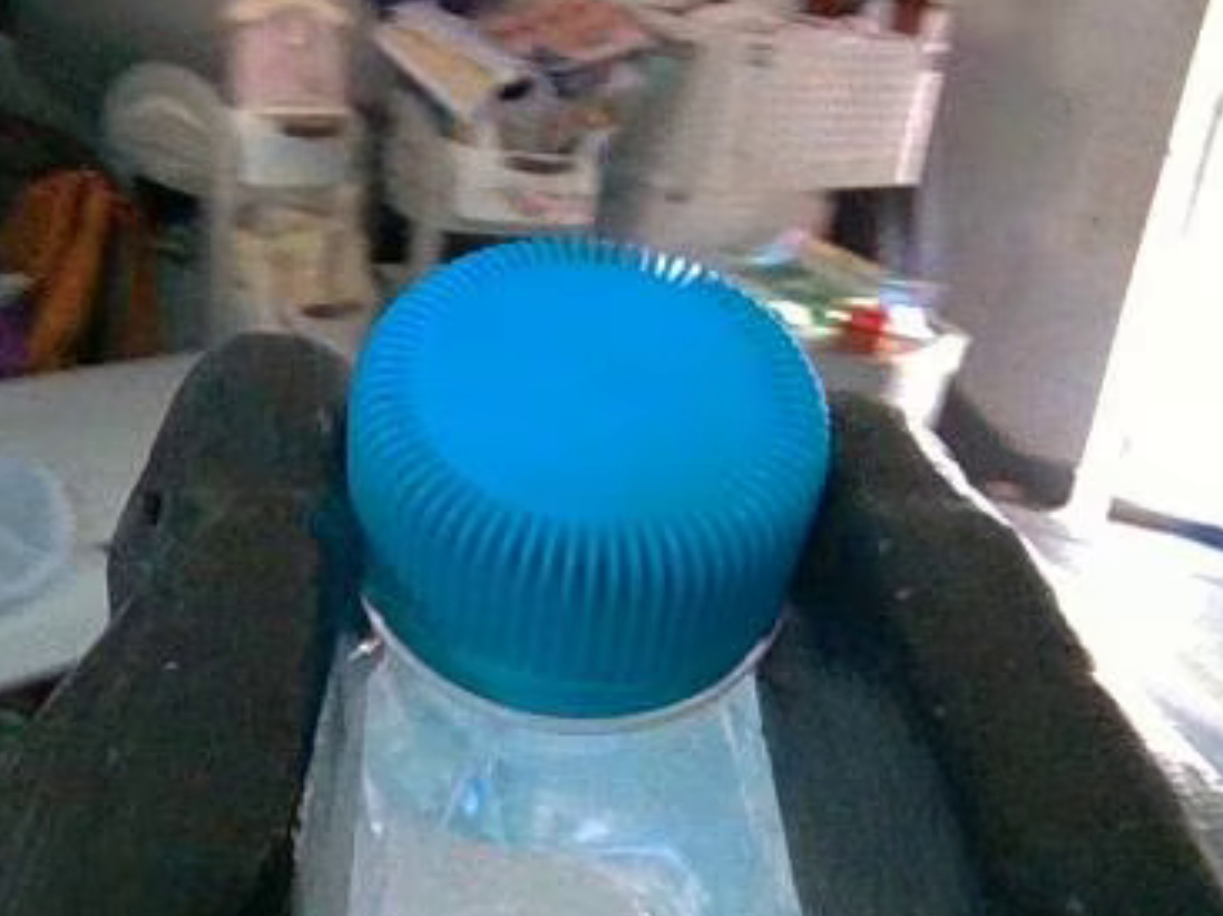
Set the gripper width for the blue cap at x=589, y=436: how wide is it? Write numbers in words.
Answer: three centimetres
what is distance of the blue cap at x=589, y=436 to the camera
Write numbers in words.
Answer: eight centimetres
